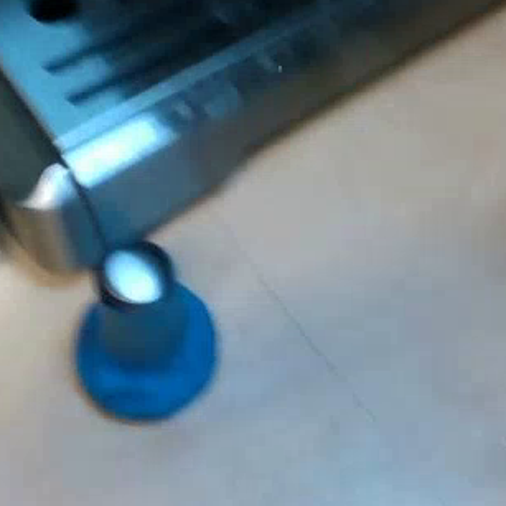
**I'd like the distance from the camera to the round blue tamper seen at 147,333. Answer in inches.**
12.3 inches

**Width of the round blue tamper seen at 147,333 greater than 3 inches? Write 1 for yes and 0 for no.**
0

